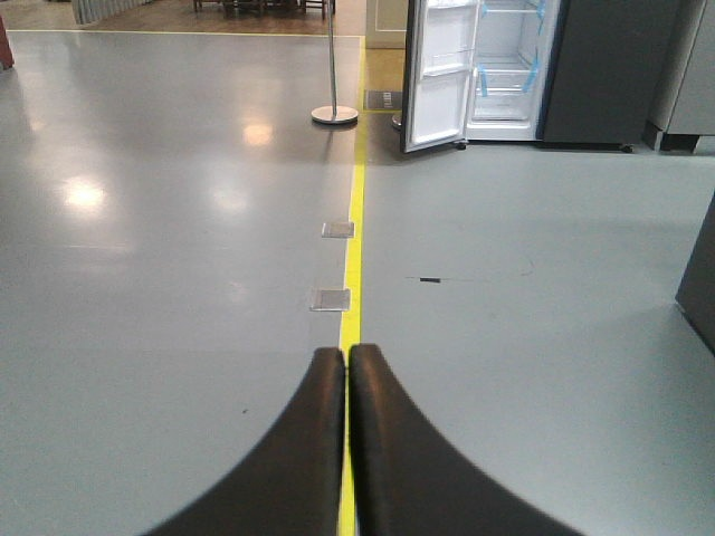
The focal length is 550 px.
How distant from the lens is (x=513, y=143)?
2785 millimetres

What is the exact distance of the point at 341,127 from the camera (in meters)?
3.019

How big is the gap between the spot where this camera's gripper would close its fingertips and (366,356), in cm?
0.7

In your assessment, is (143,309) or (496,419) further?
(143,309)

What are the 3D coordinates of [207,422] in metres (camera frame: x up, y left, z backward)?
(-0.398, 0.306, -1.243)

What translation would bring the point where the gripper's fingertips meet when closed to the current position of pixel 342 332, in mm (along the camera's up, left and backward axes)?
(-210, 5, -1394)

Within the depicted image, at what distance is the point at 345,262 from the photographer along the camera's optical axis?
1.824 metres

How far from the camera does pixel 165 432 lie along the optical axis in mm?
1217

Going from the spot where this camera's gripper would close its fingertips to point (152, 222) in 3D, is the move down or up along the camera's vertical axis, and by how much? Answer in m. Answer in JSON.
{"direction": "up", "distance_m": 0.114}

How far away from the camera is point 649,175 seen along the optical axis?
7.951 feet

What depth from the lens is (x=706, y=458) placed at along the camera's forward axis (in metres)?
1.158

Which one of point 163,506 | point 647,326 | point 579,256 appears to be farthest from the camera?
point 579,256

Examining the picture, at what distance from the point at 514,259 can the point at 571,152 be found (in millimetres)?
1110

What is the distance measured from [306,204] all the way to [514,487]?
1360 mm

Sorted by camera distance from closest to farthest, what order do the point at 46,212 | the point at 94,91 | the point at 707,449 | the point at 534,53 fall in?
1. the point at 707,449
2. the point at 46,212
3. the point at 534,53
4. the point at 94,91

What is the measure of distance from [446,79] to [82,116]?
83.14 inches

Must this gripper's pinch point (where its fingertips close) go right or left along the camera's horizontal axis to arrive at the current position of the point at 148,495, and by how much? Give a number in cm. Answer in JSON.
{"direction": "left", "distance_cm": 38.2}

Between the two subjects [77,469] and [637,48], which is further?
[637,48]

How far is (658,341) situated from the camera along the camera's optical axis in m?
1.482

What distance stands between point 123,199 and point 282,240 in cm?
76.2

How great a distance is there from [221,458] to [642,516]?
0.830 m

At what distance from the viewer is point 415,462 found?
0.073 meters

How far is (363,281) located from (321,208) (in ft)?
1.787

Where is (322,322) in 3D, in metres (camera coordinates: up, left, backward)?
(-0.218, 0.061, -1.555)

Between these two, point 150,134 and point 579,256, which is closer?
point 579,256

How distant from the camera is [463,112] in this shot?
103.17 inches

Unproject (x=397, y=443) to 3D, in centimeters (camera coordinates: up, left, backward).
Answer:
(-2.8, -0.7, -7.8)
